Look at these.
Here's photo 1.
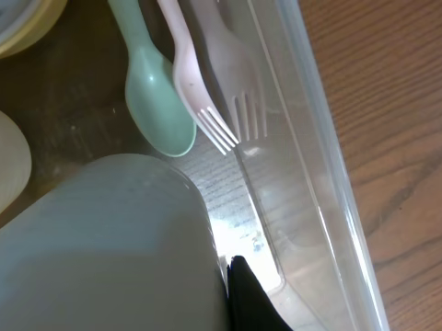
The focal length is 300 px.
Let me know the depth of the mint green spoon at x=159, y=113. 15.2 centimetres.
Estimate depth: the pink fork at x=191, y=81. 15.4 centimetres.
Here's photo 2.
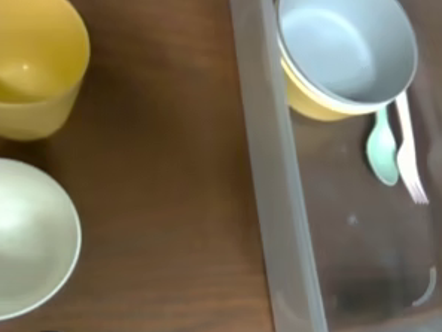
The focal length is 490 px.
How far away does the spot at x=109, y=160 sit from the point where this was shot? 34.8 centimetres.
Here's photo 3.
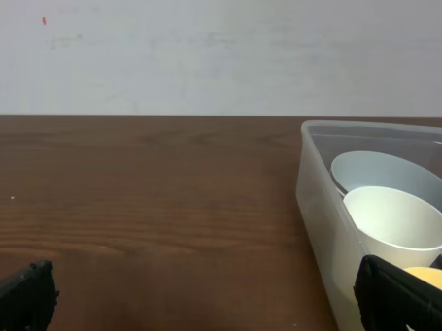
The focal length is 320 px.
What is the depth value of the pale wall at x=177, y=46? 54.2 centimetres.
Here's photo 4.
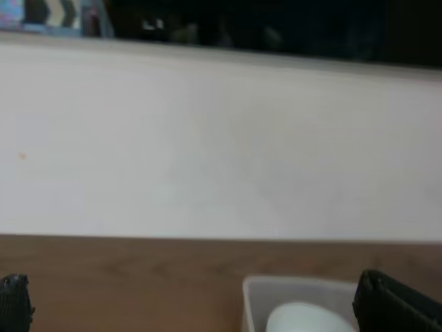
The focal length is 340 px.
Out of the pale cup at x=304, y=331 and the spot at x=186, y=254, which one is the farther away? The spot at x=186, y=254.
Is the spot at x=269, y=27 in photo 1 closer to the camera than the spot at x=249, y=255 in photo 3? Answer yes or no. Yes.
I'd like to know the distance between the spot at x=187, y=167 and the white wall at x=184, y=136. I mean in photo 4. 6.0 centimetres.
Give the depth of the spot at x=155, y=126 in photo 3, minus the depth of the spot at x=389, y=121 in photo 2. 15.5 centimetres.
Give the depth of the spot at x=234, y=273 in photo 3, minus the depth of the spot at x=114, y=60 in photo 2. -6.4 centimetres.
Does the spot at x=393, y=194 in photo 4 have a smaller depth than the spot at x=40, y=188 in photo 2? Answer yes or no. No.
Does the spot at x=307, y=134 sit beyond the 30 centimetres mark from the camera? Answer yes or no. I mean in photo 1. No.
